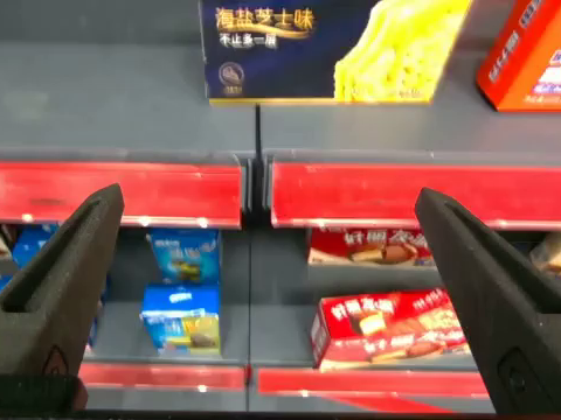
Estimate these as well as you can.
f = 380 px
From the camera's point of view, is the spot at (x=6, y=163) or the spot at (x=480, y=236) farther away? The spot at (x=6, y=163)
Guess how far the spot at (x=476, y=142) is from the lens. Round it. 26 centimetres
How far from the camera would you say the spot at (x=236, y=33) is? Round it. 24 centimetres
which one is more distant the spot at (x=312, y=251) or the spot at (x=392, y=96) The spot at (x=312, y=251)
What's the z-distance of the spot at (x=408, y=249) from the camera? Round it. 63 centimetres
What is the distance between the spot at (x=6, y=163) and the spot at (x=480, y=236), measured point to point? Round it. 26 centimetres
